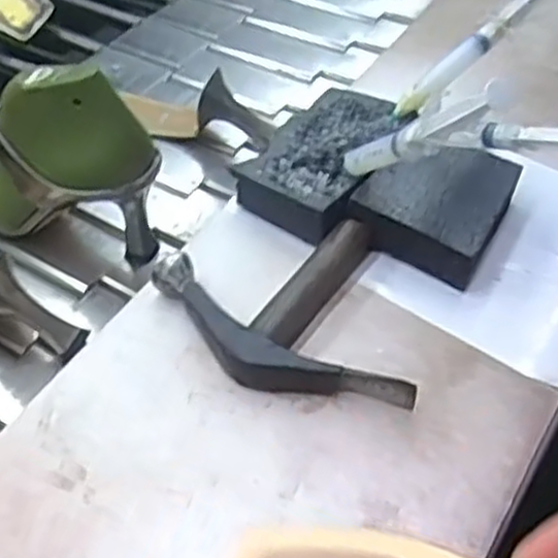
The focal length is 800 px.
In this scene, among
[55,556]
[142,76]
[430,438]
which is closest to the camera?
[55,556]

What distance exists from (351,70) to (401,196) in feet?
1.032

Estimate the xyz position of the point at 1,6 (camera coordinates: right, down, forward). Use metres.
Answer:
(-0.292, -0.287, 0.818)

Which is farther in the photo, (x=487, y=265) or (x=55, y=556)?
(x=487, y=265)

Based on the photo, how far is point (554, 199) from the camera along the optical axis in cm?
56.1

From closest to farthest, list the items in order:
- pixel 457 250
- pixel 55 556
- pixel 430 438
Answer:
pixel 55 556, pixel 430 438, pixel 457 250

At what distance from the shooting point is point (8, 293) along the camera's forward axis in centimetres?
52.2

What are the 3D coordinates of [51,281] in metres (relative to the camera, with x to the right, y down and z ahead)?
(-0.173, 0.002, 0.603)

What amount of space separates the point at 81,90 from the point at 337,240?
193mm

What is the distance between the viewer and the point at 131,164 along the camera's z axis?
0.541m

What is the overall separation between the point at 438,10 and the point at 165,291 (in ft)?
1.386

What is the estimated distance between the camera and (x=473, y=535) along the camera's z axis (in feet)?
1.329

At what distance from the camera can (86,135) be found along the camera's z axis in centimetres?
52.7

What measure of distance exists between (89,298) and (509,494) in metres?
0.326

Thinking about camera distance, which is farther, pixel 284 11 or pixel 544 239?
pixel 284 11

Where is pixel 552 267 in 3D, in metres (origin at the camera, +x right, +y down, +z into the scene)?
(0.176, -0.008, 0.528)

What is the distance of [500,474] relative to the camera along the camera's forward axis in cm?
42.3

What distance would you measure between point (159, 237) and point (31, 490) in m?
0.255

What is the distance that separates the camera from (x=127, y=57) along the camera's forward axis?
811 millimetres

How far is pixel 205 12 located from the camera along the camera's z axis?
0.855 metres

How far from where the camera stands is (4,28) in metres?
0.812

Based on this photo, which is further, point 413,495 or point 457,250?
point 457,250

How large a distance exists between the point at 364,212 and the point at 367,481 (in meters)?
0.173
